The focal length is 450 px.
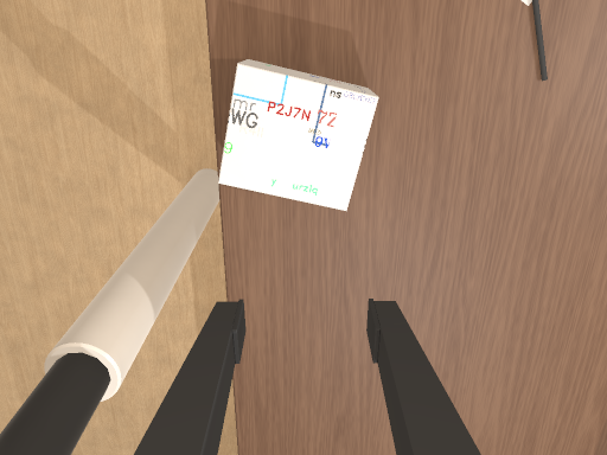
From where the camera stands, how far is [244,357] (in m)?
0.546

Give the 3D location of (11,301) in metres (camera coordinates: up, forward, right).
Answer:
(-0.224, 1.370, -0.885)

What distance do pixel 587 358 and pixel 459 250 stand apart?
224 mm

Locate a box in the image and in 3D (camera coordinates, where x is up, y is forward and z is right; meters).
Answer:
(295, 134), at (0.076, 0.370, -0.006)

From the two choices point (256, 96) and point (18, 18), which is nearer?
point (256, 96)

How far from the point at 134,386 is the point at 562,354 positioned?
1.343 m

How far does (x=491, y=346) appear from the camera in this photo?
538 millimetres

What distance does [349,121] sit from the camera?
0.365 m

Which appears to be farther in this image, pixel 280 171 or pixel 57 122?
pixel 57 122

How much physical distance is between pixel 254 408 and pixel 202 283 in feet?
2.633

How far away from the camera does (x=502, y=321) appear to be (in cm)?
52.4

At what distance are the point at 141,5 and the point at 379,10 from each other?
856mm

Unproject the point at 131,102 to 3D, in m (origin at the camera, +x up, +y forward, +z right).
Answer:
(0.315, 1.139, -0.434)

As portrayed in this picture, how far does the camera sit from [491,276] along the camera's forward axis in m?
0.501

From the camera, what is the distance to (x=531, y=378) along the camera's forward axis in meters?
0.556

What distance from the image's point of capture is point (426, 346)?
53.8 centimetres

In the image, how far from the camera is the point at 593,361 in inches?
21.47

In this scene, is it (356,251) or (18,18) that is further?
(18,18)
